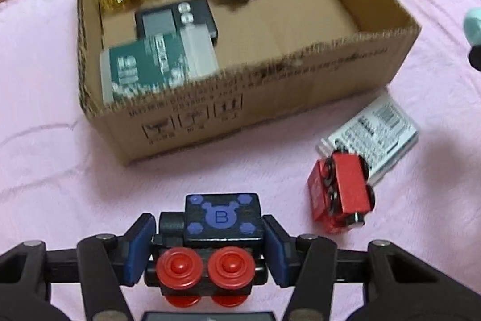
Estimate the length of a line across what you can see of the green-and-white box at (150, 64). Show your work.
Physical size: about 8.1 cm
Edge pixels: (101, 77), (213, 48)
Apparent size = sqrt((213 - 101)^2 + (77 - 48)^2) = 116 px
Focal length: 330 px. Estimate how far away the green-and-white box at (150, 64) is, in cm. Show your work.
Depth = focal length * physical size / apparent size = 330 * 8.1 / 116 = 23.0 cm
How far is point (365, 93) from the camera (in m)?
0.273
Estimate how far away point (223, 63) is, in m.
0.271
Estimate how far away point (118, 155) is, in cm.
23.2
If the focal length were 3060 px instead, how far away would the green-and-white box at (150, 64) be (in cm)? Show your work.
Depth = focal length * physical size / apparent size = 3060 * 8.1 / 116 = 213.7 cm
